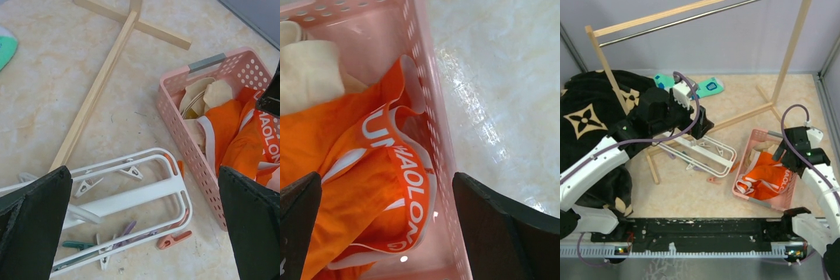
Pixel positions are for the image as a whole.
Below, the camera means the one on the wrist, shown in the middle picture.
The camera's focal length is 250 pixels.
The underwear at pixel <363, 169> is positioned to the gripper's left.
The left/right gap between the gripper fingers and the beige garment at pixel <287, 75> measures 7.6 cm left.
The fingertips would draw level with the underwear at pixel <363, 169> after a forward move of 3.1 cm.
